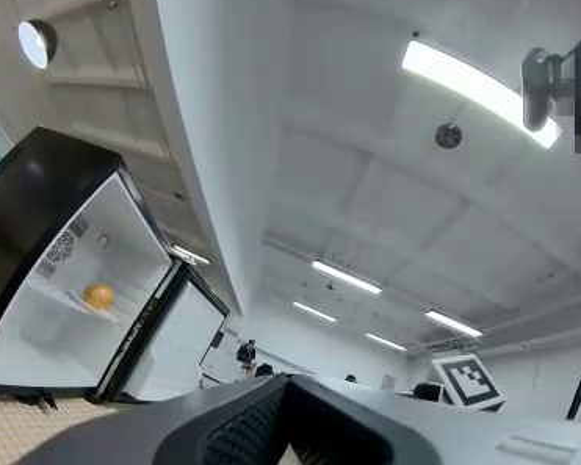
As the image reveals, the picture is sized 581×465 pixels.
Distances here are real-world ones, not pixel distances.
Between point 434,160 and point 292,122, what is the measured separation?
170.6 cm

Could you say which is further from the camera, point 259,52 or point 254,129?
point 254,129

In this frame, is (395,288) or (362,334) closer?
(395,288)

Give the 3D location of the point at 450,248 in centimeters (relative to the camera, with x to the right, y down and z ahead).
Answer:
(241.8, 18.7, 317.7)

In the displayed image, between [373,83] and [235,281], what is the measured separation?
11.465 feet

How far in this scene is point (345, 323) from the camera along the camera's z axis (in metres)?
6.115

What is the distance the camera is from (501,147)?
1910 millimetres

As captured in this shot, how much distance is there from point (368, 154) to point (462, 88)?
1540 mm

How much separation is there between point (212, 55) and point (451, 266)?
4.149m

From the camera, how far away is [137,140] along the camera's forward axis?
3.685m

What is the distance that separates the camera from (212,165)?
1982 millimetres

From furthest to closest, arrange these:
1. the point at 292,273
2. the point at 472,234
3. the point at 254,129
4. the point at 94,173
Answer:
the point at 292,273 > the point at 472,234 > the point at 254,129 > the point at 94,173

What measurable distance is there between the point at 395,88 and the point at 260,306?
563.0 cm

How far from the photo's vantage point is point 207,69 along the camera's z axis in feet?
4.704

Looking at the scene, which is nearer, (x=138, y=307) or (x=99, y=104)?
(x=138, y=307)

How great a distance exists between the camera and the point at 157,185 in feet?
14.421

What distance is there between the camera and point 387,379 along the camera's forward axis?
561.6 cm

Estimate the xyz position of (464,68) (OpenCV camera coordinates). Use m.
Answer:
(1.002, -1.002, 1.080)

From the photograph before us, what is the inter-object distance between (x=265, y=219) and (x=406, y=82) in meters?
3.033

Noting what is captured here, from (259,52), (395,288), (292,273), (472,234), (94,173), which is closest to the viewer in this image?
(94,173)

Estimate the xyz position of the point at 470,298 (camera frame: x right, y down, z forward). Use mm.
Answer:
(3413, 1161, 3699)

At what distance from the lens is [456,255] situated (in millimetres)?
3210

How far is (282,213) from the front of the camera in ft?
13.607
